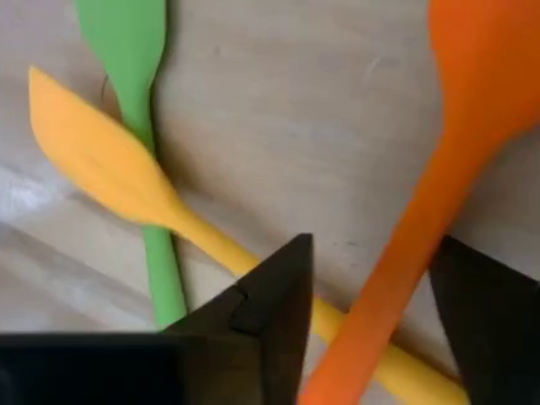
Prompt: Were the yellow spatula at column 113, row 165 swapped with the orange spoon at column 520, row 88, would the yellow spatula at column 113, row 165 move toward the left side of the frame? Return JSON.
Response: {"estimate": "no"}

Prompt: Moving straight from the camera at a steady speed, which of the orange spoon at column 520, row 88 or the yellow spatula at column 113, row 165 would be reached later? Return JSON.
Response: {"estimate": "the yellow spatula"}

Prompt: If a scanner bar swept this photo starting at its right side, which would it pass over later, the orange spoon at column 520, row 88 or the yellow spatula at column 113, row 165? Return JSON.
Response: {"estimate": "the yellow spatula"}

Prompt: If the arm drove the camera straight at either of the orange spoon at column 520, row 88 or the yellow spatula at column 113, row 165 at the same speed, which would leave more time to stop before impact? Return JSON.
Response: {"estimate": "the yellow spatula"}

